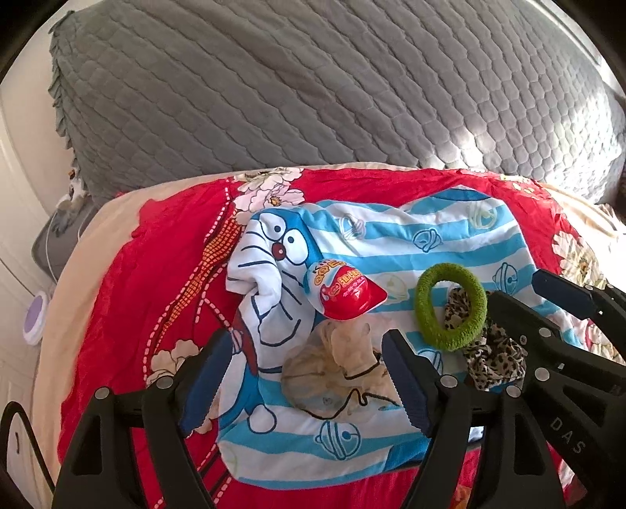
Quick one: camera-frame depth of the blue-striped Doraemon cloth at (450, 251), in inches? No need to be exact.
Approximately 9 inches

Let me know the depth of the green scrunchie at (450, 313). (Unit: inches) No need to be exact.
Approximately 7 inches

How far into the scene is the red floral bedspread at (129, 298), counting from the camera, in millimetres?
Approximately 219 millimetres

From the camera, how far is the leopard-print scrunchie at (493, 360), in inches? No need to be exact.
Approximately 6 inches

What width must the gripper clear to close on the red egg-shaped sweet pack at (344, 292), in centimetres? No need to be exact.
Approximately 6 centimetres

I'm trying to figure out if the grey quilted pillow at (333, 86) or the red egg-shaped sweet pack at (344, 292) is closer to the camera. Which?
The red egg-shaped sweet pack

